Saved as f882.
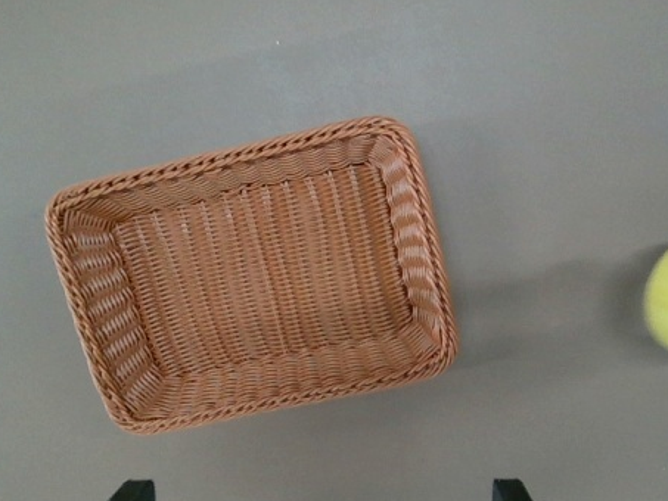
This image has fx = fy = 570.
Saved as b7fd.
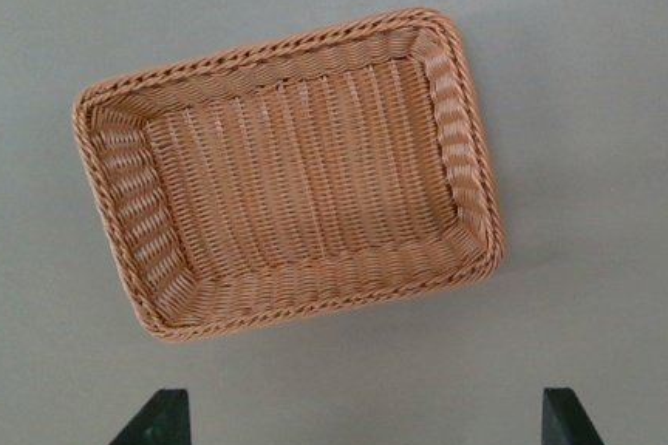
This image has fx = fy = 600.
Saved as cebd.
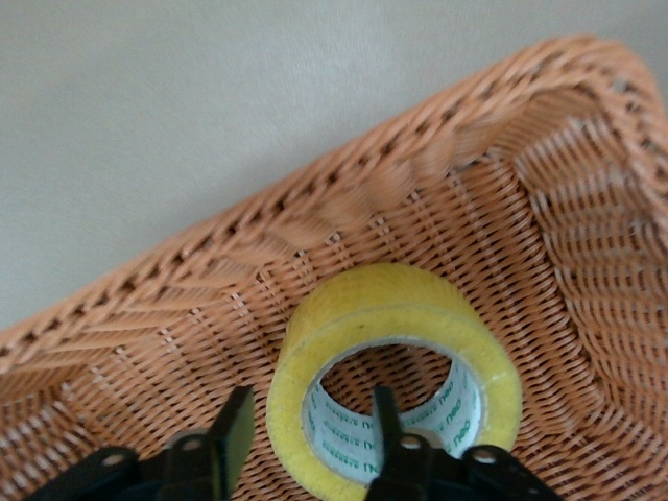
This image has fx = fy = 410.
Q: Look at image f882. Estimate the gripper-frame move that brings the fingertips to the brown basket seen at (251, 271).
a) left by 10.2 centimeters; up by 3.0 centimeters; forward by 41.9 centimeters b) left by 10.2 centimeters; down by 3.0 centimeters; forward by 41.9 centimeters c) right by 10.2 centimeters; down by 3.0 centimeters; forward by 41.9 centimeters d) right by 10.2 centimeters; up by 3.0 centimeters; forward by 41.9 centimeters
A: a) left by 10.2 centimeters; up by 3.0 centimeters; forward by 41.9 centimeters
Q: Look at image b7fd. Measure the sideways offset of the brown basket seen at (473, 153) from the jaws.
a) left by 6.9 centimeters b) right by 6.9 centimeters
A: b) right by 6.9 centimeters
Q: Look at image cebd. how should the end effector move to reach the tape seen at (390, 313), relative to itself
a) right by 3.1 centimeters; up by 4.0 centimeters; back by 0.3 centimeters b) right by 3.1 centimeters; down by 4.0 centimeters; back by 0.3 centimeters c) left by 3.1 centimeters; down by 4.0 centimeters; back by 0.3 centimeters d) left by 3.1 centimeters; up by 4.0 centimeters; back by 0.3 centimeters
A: a) right by 3.1 centimeters; up by 4.0 centimeters; back by 0.3 centimeters
